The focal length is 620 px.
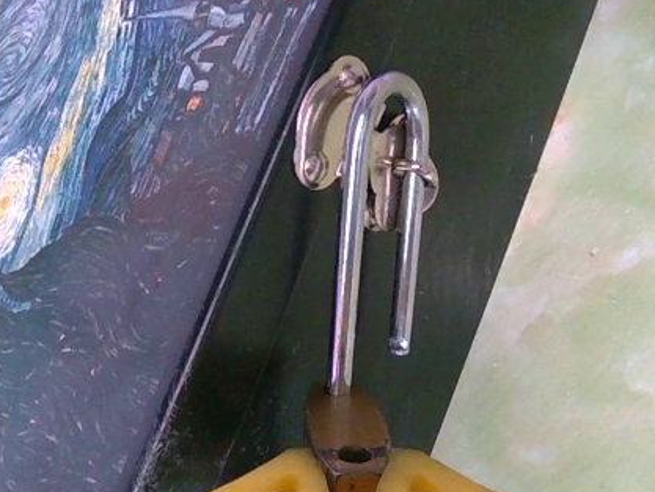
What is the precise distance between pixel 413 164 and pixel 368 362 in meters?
0.05

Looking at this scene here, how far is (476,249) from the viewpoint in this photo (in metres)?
0.15

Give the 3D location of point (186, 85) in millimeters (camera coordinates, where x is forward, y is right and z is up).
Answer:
(121, -27, 31)

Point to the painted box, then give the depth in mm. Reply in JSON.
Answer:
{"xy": [79, 244], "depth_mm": 126}

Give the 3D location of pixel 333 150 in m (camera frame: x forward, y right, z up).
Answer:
(0.103, 0.001, 0.016)

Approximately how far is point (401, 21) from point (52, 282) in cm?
8.7

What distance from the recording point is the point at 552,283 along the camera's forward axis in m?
0.15

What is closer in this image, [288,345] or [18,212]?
[288,345]

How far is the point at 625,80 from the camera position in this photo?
15.6 centimetres

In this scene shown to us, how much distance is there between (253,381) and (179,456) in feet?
0.05

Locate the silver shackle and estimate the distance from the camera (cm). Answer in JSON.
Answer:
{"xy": [347, 258], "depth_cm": 9.6}

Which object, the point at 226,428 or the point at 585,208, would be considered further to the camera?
the point at 585,208

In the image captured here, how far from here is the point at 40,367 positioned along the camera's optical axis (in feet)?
0.39

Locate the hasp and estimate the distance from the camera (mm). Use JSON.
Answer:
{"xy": [329, 131], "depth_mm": 102}

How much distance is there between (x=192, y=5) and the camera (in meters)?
0.13

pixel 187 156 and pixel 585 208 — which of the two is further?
pixel 585 208

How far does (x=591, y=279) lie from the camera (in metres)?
0.14

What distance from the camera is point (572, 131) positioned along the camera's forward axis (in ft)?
0.53

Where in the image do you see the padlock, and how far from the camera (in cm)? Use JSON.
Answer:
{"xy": [346, 431], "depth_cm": 9.1}

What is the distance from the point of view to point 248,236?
99mm

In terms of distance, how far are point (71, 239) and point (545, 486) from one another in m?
0.12
